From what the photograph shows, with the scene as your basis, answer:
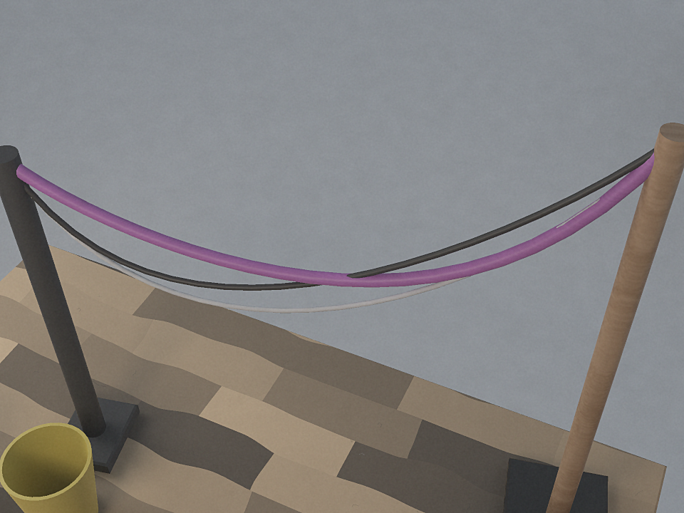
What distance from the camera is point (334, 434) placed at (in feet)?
2.709

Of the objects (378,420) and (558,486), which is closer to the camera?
(558,486)

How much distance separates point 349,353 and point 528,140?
1684mm

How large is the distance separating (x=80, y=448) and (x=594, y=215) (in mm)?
472

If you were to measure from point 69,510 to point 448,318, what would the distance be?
1329 millimetres

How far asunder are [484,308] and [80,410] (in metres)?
1.321

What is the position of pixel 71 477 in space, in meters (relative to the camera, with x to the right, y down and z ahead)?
(-0.239, 0.195, 0.771)

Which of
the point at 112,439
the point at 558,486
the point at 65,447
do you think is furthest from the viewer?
the point at 112,439

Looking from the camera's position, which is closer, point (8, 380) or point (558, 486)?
point (558, 486)

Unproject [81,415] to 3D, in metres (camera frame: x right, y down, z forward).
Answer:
(-0.234, 0.142, 0.784)

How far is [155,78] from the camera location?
8.818 ft

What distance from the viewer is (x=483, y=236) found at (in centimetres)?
54.9

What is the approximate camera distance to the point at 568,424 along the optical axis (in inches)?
68.76

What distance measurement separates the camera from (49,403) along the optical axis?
854 mm

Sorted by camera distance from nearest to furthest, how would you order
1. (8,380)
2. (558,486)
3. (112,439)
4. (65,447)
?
(558,486) → (65,447) → (112,439) → (8,380)

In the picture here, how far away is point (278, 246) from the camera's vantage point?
6.990 ft

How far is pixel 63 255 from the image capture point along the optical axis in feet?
3.306

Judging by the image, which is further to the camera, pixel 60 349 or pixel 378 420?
pixel 378 420

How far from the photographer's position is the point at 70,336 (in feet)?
2.352

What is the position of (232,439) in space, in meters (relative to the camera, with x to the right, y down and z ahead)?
(-0.103, 0.173, 0.822)

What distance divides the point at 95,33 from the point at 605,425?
2.071 metres

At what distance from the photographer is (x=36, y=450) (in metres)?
0.741

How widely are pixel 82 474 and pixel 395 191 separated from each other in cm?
166.0
